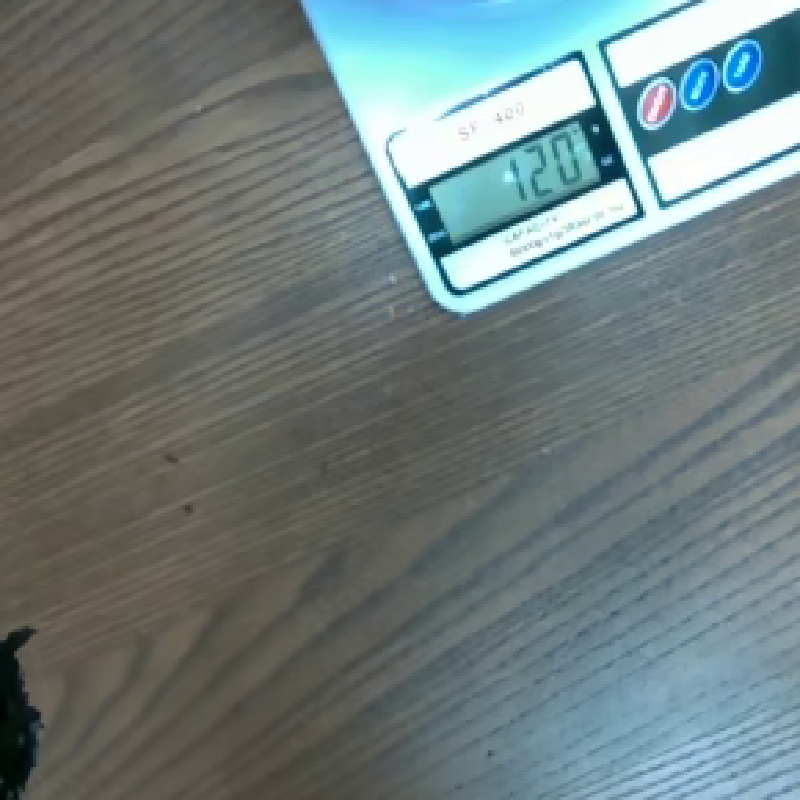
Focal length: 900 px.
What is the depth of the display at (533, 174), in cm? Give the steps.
Real span ≈ 5.1 cm
Opposite edges: (441, 214), (588, 151)
Span in pixels = √((588 − 441)² + (214 − 151)²) = 160 px
Distance from the camera = focal length × real span ÷ span in pixels = 900 × 5.1 ÷ 160 = 28.7 cm
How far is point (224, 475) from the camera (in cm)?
32.2
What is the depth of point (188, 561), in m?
0.326
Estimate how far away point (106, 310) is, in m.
0.315
